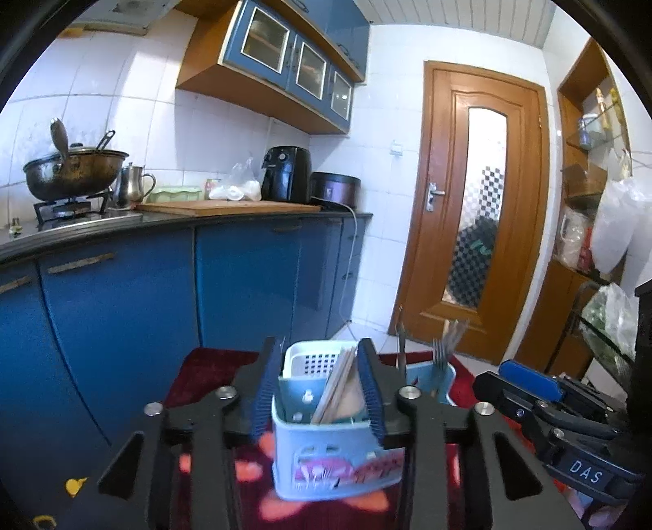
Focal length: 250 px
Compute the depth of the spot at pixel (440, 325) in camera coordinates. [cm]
152.2cm
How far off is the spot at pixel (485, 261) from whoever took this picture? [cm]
131.1cm
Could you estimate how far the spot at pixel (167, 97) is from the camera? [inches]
27.0in
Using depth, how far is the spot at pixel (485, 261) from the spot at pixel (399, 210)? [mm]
645mm
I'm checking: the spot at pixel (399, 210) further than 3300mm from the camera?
nope
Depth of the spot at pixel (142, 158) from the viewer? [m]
0.716m
